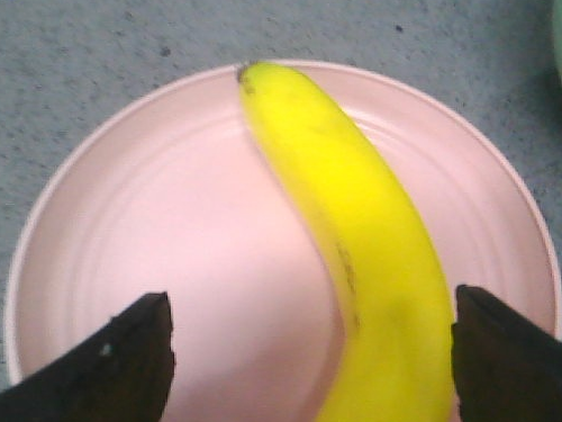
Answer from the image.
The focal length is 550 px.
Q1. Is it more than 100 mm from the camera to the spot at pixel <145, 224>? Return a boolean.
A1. True

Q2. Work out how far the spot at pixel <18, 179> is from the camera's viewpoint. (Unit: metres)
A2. 0.246

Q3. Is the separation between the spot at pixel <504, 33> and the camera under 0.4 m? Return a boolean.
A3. True

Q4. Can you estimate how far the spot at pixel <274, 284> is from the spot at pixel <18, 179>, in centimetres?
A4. 12.0

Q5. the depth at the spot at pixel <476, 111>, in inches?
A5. 10.6

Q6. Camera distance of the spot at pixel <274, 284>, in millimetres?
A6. 222

